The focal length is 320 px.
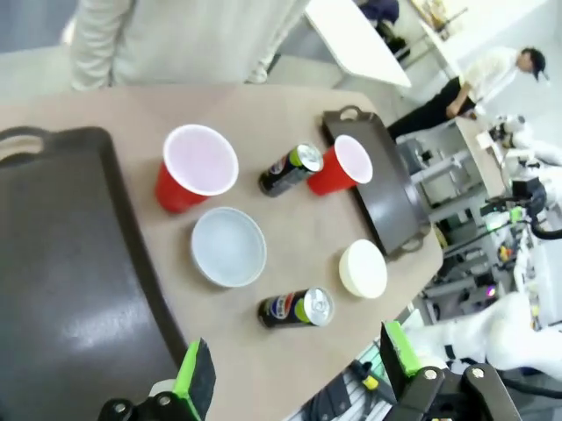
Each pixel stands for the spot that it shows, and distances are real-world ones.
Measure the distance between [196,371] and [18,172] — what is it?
37.6 cm

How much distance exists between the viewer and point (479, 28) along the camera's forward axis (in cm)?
219.9

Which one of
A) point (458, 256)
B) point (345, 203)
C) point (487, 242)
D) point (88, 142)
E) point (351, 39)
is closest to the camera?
point (88, 142)

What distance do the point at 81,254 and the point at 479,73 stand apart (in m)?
1.910

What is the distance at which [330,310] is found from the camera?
400mm

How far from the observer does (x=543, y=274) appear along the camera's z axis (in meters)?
1.271

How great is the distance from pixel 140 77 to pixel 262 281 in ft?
1.322

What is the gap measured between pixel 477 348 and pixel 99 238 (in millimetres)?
789

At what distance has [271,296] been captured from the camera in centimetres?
48.0

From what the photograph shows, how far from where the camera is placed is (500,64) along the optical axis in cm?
128.0

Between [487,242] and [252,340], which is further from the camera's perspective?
[487,242]

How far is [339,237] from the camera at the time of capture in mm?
608

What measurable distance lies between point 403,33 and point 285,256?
327.6cm

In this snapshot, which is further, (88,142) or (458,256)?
(458,256)

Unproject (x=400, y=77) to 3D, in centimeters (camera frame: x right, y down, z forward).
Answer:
(48.5, -64.3, 119.2)

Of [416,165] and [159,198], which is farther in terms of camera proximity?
[416,165]

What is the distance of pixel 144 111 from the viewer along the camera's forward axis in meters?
0.428

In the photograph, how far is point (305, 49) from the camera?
2.110 m

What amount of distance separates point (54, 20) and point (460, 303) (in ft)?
10.979

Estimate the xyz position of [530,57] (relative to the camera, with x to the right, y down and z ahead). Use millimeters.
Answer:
(1297, -909, 1143)

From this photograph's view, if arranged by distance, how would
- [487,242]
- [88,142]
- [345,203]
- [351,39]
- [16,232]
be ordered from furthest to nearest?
[487,242] → [351,39] → [345,203] → [88,142] → [16,232]

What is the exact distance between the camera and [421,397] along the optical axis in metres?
0.079

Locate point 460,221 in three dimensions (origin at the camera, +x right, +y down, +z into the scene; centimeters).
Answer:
(135.3, -5.0, 222.6)
